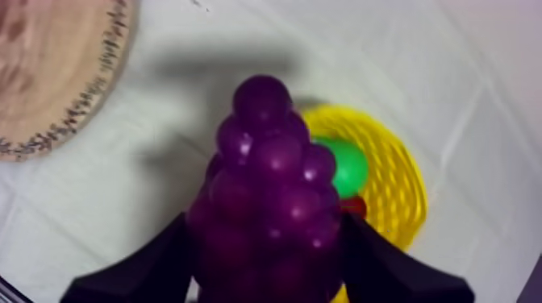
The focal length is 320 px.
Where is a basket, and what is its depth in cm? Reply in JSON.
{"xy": [398, 185], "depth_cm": 31.3}
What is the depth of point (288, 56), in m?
0.339
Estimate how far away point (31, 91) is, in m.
0.268
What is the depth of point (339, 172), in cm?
30.3
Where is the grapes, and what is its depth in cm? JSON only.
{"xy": [270, 193], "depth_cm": 11.0}
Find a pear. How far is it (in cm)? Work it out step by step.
Pixel: (348, 168)
Endpoints: (335, 139), (359, 192)
Apparent span = √((359 - 335)² + (192 - 139)²) = 58 px
True span ≈ 6.0 cm
Distance from the camera = focal length · true span / apparent span = 320 · 6.0 / 58 = 33.1 cm
